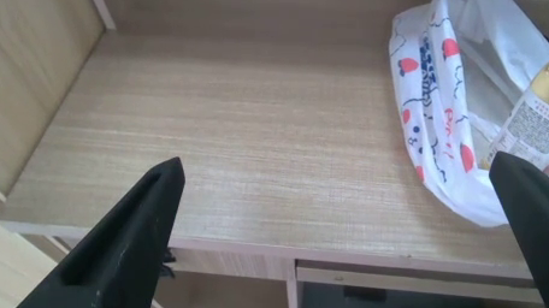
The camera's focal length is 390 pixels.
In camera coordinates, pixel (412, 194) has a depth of 43.2 centimetres.
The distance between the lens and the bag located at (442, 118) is 40.4 centimetres.
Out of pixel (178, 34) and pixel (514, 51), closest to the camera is pixel (514, 51).
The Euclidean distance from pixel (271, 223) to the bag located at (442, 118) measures 21.0 centimetres.
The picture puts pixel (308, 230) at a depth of 40.7 centimetres.
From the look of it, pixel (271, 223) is 41.3 centimetres from the camera.
